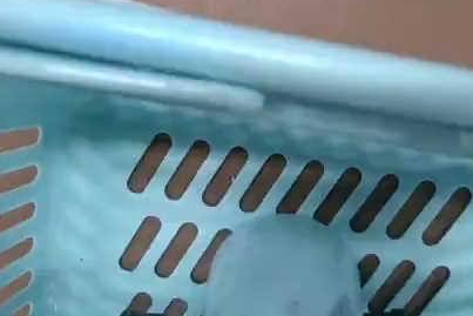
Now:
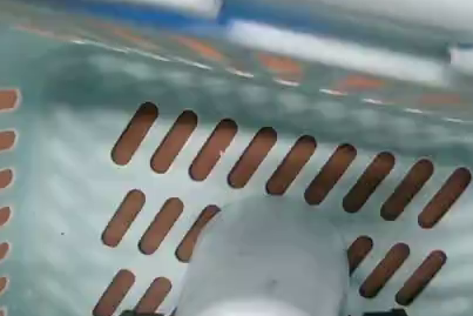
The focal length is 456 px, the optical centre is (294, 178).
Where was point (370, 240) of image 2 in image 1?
[377, 258]
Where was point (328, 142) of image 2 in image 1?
[334, 167]
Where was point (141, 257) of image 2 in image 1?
[158, 280]
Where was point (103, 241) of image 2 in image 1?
[121, 265]
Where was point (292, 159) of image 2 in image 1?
[301, 183]
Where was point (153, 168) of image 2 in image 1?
[167, 195]
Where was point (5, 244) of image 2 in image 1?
[28, 273]
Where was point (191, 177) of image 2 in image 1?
[205, 203]
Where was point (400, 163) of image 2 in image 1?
[404, 185]
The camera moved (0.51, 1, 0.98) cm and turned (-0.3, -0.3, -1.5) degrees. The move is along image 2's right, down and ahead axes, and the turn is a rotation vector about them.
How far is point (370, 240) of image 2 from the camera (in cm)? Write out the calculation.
Same point in image 1: (377, 258)
Lens distortion: small
Without the rotation = (377, 258) rotated by (0.3, 0.3, 1.5) degrees = (377, 258)
Parallax in y = 258 - 240 = 18 px
Pixels from centre = 258 - 178 = 80 px
Depth = (focal length * move down - pixels from centre * move ahead) / parallax = (456 * 1 - 80 * 0.98) / 18 = (456 - 78.4) / 18 = 377.6 / 18 = 21.0 cm
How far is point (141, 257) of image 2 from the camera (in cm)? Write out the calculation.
Same point in image 1: (158, 280)
Lens distortion: small
Without the rotation = (158, 280) rotated by (0.3, 0.3, 1.5) degrees = (158, 274)
Parallax in x = 158 - 141 = 17 px
Pixels from centre = 158 - 294 = -136 px
Depth = (focal length * move right - pixels from centre * move ahead) / parallax = (456 * 0.51 - (-136) * 0.98) / 17 = (232.56 - (-133.28)) / 17 = 365.84 / 17 = 21.5 cm
